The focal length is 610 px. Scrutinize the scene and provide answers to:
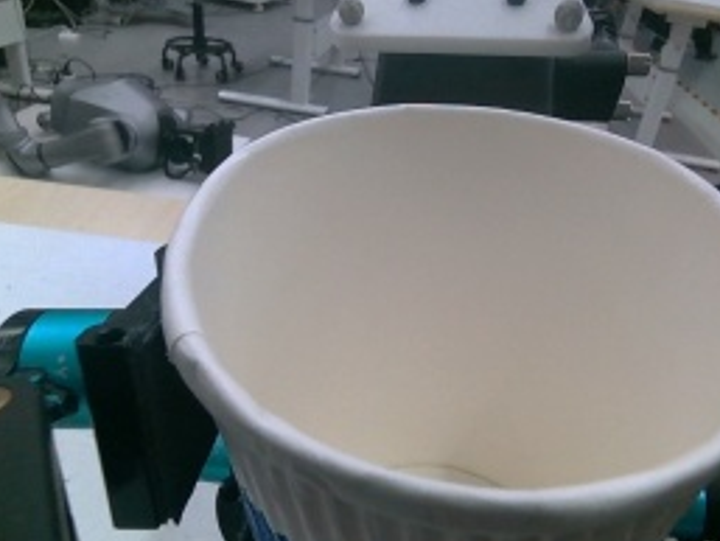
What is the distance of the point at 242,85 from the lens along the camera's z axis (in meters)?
2.85

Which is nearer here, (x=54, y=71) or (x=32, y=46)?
(x=54, y=71)

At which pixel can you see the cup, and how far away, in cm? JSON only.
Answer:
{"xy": [477, 343], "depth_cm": 11.8}

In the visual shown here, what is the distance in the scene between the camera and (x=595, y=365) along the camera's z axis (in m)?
0.10

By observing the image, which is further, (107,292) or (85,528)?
(107,292)

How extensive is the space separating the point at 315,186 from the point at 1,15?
2623 mm

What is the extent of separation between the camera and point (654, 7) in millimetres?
2553

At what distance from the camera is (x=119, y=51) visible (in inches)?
117.55

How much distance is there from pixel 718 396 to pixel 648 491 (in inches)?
0.95

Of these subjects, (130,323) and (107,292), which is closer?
(130,323)

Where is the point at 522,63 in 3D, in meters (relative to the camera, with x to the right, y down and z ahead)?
(0.035, -0.044, 0.127)

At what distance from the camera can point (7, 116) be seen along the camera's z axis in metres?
1.92

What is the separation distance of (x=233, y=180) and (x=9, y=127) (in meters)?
2.15

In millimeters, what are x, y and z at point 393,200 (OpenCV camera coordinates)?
(6, -12, 106)

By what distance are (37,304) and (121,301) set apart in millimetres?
53

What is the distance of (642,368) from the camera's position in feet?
0.28

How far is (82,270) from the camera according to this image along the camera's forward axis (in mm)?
463

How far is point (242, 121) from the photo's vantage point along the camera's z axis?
8.122 feet
